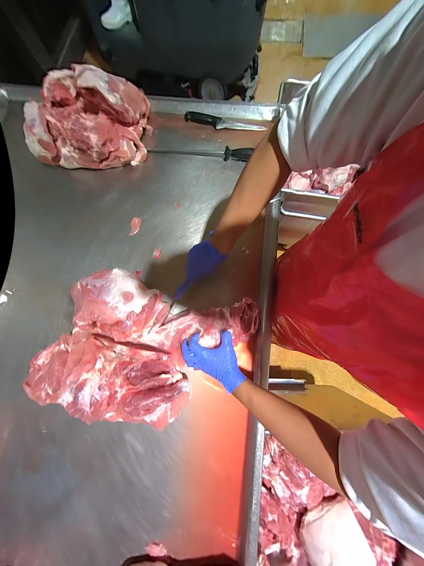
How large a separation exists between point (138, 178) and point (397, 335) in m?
0.788

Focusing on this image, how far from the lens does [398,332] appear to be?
16.6 cm

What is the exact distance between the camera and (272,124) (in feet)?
2.178

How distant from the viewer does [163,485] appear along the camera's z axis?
1.545 feet

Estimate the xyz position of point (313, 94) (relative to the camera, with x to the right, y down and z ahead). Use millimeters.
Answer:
(123, -228, 218)

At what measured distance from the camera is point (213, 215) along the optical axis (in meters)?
0.627

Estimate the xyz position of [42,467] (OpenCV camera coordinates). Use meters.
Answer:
(-0.451, 0.489, 0.477)

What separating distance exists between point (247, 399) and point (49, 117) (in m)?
0.950

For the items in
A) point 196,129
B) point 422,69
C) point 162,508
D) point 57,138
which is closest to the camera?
point 422,69

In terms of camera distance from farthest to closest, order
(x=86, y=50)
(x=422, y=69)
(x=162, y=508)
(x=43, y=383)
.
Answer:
1. (x=86, y=50)
2. (x=162, y=508)
3. (x=43, y=383)
4. (x=422, y=69)

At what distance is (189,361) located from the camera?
0.451 metres

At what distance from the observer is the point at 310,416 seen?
0.330 metres

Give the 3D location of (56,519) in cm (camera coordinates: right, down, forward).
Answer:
(-39.0, 59.4, 45.2)

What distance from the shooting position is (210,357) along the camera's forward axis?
0.425 m

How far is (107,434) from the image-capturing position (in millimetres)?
488

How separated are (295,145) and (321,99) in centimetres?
5.0

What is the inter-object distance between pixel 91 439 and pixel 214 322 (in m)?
0.461

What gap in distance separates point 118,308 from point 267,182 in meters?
0.396

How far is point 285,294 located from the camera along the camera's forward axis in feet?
1.436

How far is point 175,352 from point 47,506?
0.495m

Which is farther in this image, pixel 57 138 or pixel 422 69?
pixel 57 138

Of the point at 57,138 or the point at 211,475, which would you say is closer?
the point at 211,475

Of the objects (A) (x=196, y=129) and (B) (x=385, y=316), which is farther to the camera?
(A) (x=196, y=129)
